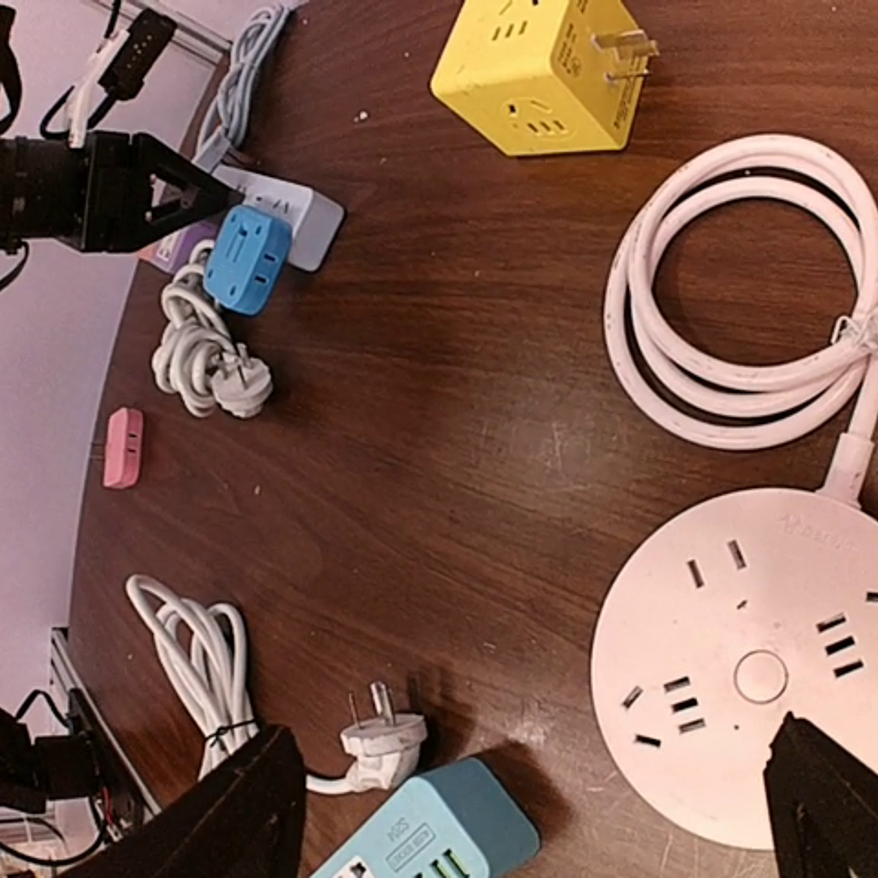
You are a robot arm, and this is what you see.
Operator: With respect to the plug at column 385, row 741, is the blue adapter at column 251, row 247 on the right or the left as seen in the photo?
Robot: Left
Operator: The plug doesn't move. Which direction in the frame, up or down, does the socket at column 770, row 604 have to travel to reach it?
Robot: Down
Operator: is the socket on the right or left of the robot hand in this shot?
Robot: Right
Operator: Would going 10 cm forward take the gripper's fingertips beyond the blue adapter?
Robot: No
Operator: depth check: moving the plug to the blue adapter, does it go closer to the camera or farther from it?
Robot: Farther
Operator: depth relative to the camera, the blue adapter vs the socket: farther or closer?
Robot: Farther
